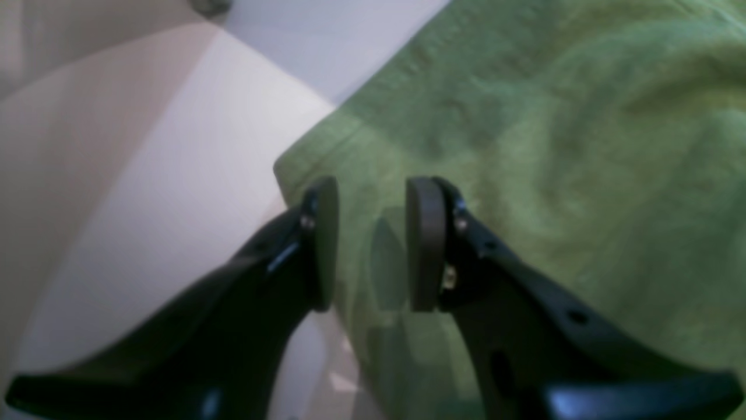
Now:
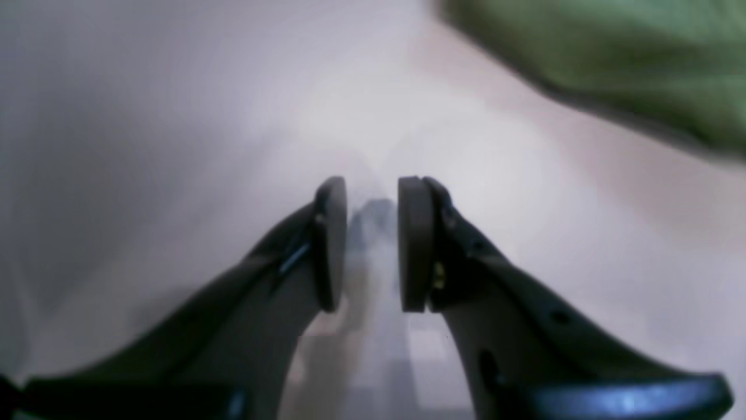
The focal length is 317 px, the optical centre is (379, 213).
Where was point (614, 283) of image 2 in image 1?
out of view
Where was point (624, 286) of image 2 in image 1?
out of view
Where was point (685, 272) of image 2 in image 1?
out of view
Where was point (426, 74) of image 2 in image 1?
out of view
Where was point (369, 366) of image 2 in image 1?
out of view
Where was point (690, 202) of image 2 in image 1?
out of view
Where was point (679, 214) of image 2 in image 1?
out of view
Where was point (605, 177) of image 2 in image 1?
out of view
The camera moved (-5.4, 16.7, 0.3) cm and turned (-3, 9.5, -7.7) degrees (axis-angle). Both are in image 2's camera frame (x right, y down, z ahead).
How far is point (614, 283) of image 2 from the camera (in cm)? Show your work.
In image 1: out of view, so can't triangulate
Depth ~ 12.3 cm
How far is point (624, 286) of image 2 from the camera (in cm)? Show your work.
In image 1: out of view, so can't triangulate
Depth ~ 12.3 cm
